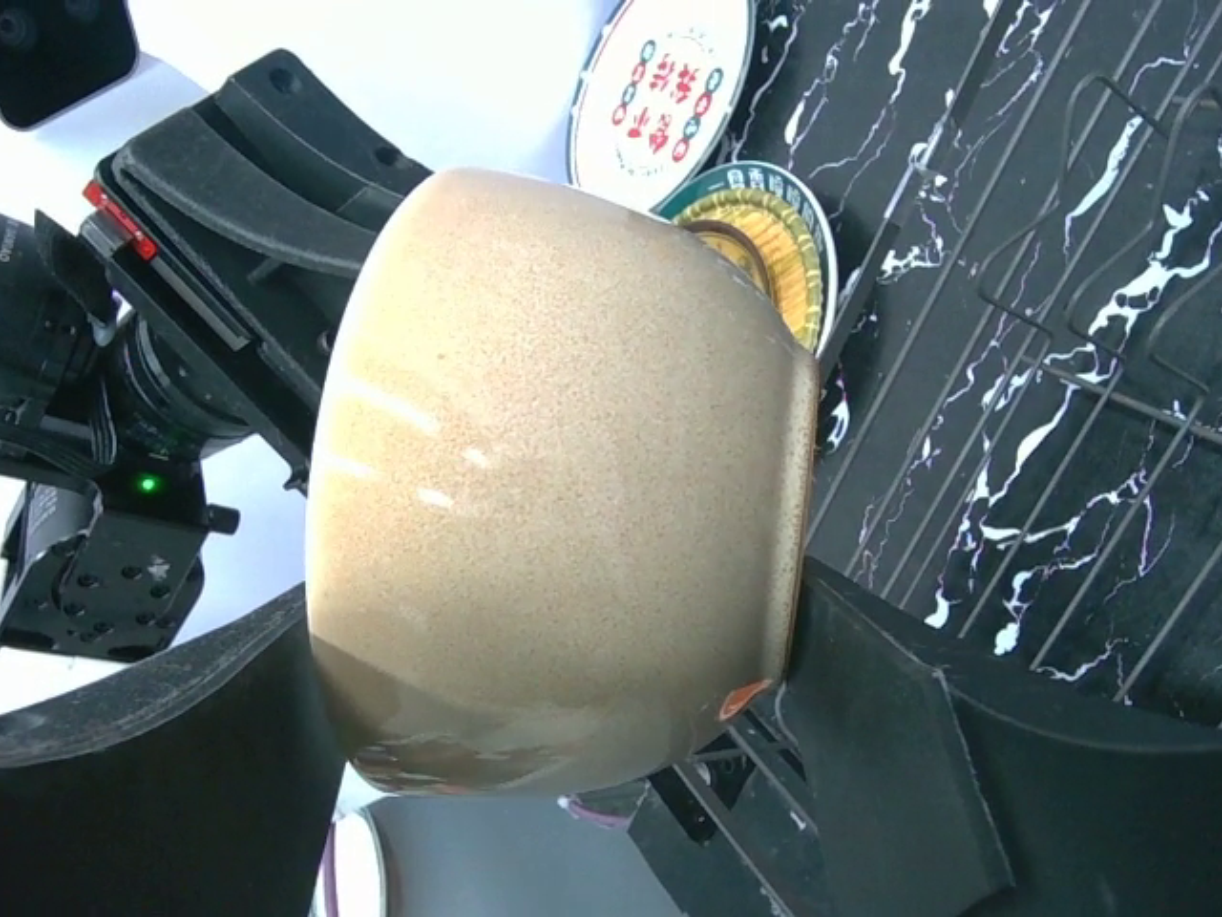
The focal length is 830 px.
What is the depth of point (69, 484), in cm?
27.2
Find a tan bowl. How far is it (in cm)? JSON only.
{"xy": [558, 486], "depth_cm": 10.2}
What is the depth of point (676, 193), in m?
0.549
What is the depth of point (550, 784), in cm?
11.9
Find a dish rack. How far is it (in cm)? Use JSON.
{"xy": [1133, 268], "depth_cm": 34.0}
